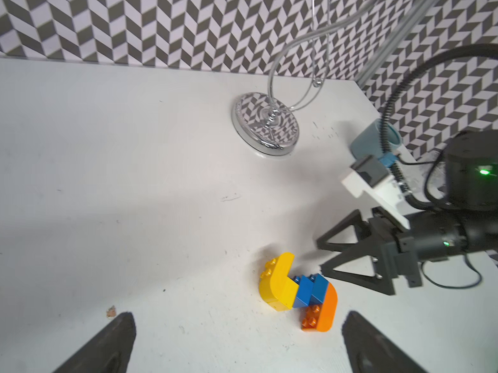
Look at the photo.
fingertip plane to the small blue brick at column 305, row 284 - 13.8cm.
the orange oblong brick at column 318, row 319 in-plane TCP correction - Right: 11.7cm, then down: 16.6cm.
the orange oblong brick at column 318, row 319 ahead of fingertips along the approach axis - 11.2cm.
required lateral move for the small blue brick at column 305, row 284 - Right.
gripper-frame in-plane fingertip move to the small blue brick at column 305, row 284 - Right: 10.5cm, then down: 13.7cm.
